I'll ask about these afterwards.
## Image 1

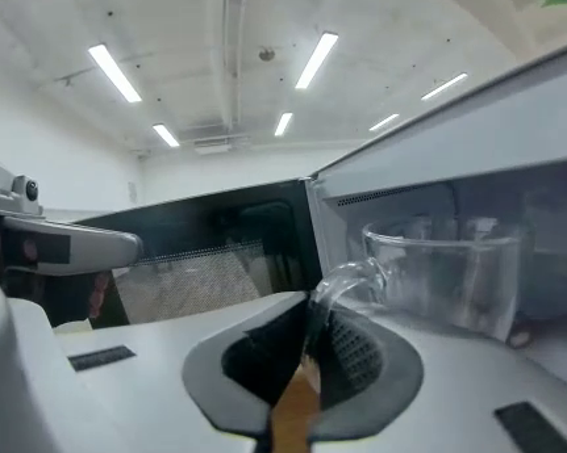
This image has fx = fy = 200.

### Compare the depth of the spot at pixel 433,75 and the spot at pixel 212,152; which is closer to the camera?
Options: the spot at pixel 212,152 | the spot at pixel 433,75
the spot at pixel 433,75

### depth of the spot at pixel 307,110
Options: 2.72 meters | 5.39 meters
5.39 meters

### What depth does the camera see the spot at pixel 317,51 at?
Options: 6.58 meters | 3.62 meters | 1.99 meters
1.99 meters

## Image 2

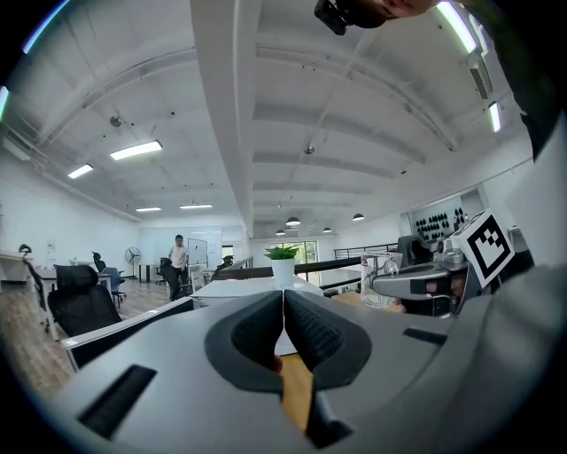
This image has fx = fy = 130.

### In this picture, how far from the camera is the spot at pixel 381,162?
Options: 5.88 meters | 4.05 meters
4.05 meters

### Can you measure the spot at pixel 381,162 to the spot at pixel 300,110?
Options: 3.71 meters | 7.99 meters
3.71 meters

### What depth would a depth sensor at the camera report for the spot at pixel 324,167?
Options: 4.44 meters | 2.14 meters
4.44 meters

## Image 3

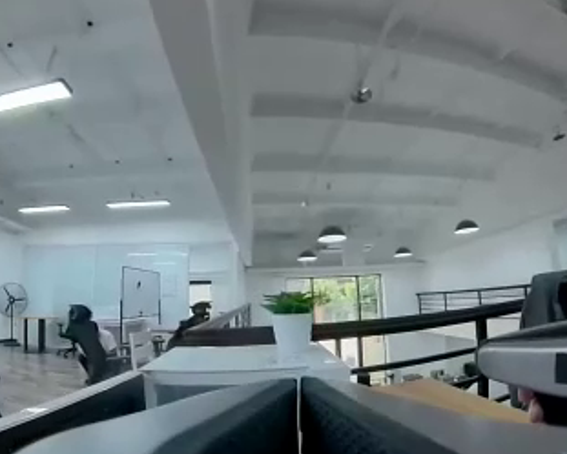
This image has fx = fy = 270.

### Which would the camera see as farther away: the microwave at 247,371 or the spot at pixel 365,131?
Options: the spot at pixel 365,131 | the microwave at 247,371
the spot at pixel 365,131

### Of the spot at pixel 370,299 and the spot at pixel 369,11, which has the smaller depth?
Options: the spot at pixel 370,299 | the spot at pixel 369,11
the spot at pixel 369,11

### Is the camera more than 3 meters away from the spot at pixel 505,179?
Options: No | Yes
Yes

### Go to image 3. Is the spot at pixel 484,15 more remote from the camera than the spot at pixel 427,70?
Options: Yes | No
No

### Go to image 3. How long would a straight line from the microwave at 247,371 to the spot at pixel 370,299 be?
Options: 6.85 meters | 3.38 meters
6.85 meters

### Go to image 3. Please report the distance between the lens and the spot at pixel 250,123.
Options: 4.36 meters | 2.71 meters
4.36 meters

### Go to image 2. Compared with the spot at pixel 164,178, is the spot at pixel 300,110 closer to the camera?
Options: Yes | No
Yes

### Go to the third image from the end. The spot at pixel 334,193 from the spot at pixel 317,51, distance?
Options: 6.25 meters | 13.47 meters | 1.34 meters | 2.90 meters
2.90 meters

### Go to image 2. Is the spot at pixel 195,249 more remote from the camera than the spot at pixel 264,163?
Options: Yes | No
Yes

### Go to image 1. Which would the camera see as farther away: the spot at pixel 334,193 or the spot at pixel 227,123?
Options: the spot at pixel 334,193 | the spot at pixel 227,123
the spot at pixel 227,123

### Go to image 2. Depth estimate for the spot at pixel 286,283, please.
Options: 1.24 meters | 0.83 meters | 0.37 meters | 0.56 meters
0.56 meters

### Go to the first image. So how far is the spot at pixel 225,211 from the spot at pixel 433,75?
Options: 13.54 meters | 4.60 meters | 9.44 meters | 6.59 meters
6.59 meters

